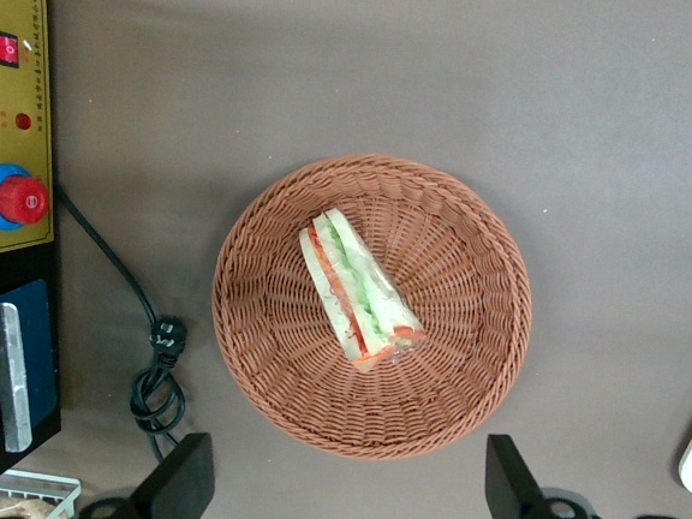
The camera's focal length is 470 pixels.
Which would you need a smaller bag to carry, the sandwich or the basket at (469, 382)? The sandwich.
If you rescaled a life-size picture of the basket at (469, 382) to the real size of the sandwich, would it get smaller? Yes.
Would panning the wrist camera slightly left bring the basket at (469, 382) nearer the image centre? No.
